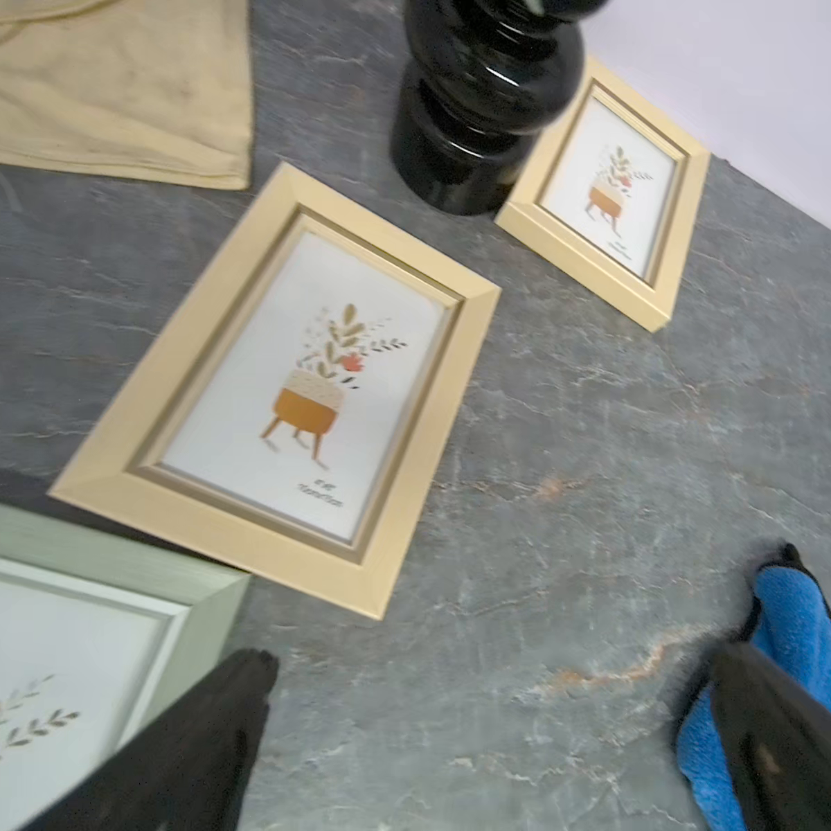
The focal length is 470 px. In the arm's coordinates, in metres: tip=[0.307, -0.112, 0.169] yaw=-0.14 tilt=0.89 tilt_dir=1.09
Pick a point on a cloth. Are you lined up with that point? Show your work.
Cloth: pixel (110, 88)
Spot straight below the gripper: (357, 626)
Offset right in the picture ≈ -0.154 m
Offset up in the picture ≈ 0.254 m
Picture right, in the arm's axes = (cos(yaw), sin(yaw)) = (cos(-0.14), sin(-0.14)) = (0.990, -0.140)
Picture up, in the arm's axes = (-sin(yaw), cos(yaw)) = (0.140, 0.990)
Move = offset right × picture right + offset up × picture up = -0.154 × (0.990, -0.140) + 0.254 × (0.140, 0.990) = (-0.117, 0.273) m
Goal = tip + move = (0.307, -0.112) + (-0.117, 0.273) = (0.190, 0.161) m
Length of the move = √((-0.117)² + 0.273²) = 0.297 m
Lined up (within 0.02 m)? 0.297 ≥ 0.02, so no
